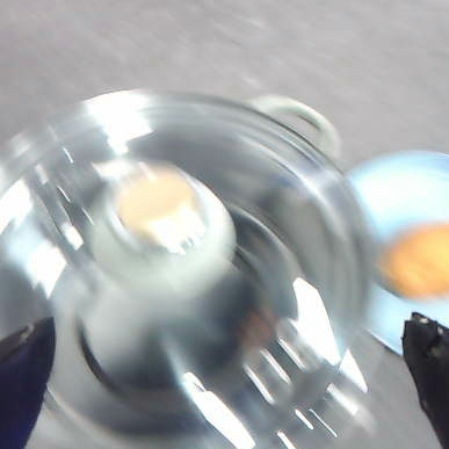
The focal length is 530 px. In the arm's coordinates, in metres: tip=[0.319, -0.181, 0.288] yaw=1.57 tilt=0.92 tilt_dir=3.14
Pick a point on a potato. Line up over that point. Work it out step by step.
Potato: pixel (443, 258)
Where the gripper would land: (229, 443)
Error right in the picture ≈ 0.168 m
Error up in the picture ≈ 0.152 m
Picture right, in the arm's axes = (cos(yaw), sin(yaw)) = (cos(1.57), sin(1.57)) = (0.001, 1.000)
Picture up, in the arm's axes = (-sin(yaw), cos(yaw)) = (-1.000, 0.001)
Move = error right × picture right + error up × picture up = 0.168 × (0.001, 1.000) + 0.152 × (-1.000, 0.001) = (-0.152, 0.168) m
Goal = tip + move = (0.319, -0.181) + (-0.152, 0.168) = (0.167, -0.013) m
Length of the move = √((-0.152)² + 0.168²) = 0.227 m
Lined up before the move (within 0.02 m)? 0.227 ≥ 0.02, so no
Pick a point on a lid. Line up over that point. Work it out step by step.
Lid: pixel (26, 237)
Where the gripper would land: (229, 443)
Error right in the picture ≈ -0.128 m
Error up in the picture ≈ 0.124 m
Picture right, in the arm's axes = (cos(yaw), sin(yaw)) = (cos(1.57), sin(1.57)) = (0.001, 1.000)
Picture up, in the arm's axes = (-sin(yaw), cos(yaw)) = (-1.000, 0.001)
Move = error right × picture right + error up × picture up = -0.128 × (0.001, 1.000) + 0.124 × (-1.000, 0.001) = (-0.124, -0.128) m
Goal = tip + move = (0.319, -0.181) + (-0.124, -0.128) = (0.195, -0.309) m
Length of the move = √((-0.124)² + (-0.128)²) = 0.178 m
Lined up before the move (within 0.02 m)? 0.178 ≥ 0.02, so no
